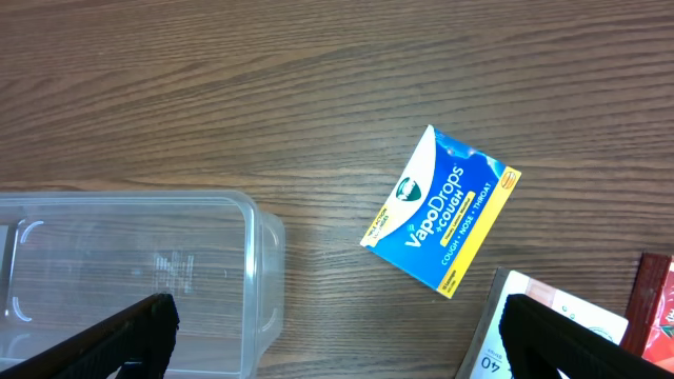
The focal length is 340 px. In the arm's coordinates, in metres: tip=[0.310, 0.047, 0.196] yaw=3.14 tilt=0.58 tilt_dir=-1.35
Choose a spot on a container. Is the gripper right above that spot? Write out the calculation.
Container: pixel (106, 247)
Where the gripper would land: (368, 259)
Gap right in the image ≈ -0.262 m
Gap up in the image ≈ 0.007 m
Image right, in the arm's axes = (cos(yaw), sin(yaw)) = (cos(3.14), sin(3.14)) = (-1.000, 0.002)
Image up, in the arm's axes = (-sin(yaw), cos(yaw)) = (-0.002, -1.000)
Move = gap right × image right + gap up × image up = -0.262 × (-1.000, 0.002) + 0.007 × (-0.002, -1.000) = (0.262, -0.008) m
Goal = tip + move = (0.310, 0.047) + (0.262, -0.008) = (0.572, 0.039) m
Distance to move = √(0.262² + (-0.008)²) = 0.262 m
Lined up (within 0.02 m)? 0.262 ≥ 0.02, so no
